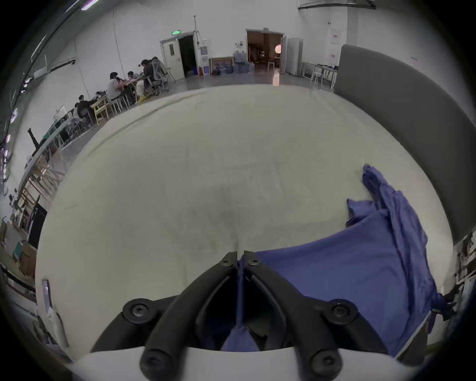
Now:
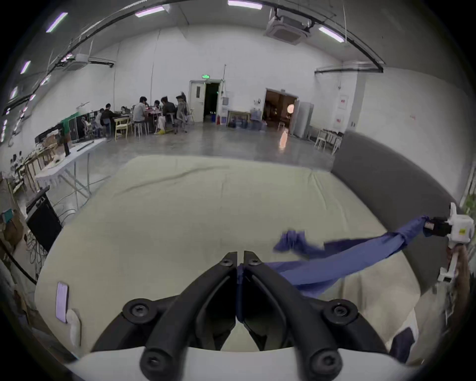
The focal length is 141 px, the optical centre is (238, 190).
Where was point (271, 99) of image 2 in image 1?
[255, 42]
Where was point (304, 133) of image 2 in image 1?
[298, 70]
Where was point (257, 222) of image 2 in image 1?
[245, 132]
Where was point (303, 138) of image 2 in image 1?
[297, 75]
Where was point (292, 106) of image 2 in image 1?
[280, 45]
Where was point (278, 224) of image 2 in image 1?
[278, 131]
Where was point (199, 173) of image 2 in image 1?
[170, 106]
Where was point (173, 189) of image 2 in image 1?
[138, 128]
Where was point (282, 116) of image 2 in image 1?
[270, 57]
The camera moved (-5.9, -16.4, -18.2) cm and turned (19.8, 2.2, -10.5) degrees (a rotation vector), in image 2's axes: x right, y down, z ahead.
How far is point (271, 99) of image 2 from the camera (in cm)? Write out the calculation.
In image 1: (255, 42)
Lens distortion: too large to triangulate
Depth by eye ≈ 616.4 cm
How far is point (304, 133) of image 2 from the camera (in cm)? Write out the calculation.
In image 1: (298, 70)
Lens distortion: too large to triangulate
Depth by eye ≈ 579.9 cm
